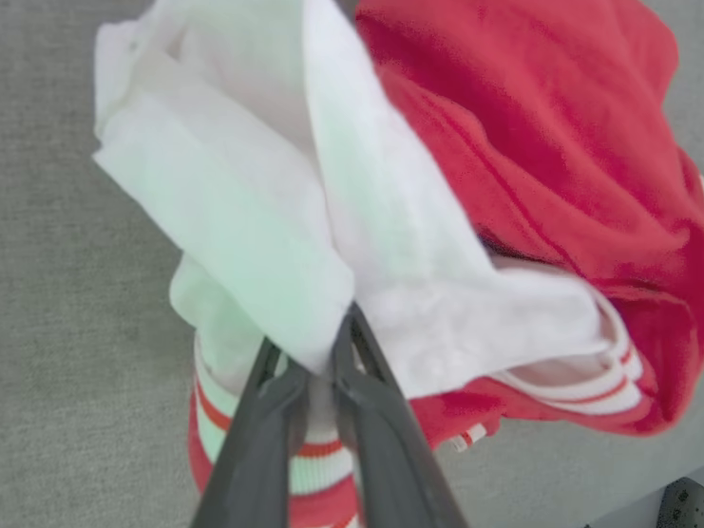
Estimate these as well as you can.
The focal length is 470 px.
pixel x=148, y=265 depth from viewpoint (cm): 14.4
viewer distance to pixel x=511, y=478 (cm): 23.5
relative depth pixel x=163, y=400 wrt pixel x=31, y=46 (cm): 3.2
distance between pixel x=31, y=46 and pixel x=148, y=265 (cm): 7.1
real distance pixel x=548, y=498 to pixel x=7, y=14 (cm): 30.7
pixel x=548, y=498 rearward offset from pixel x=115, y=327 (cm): 10.7
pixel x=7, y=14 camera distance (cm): 11.8
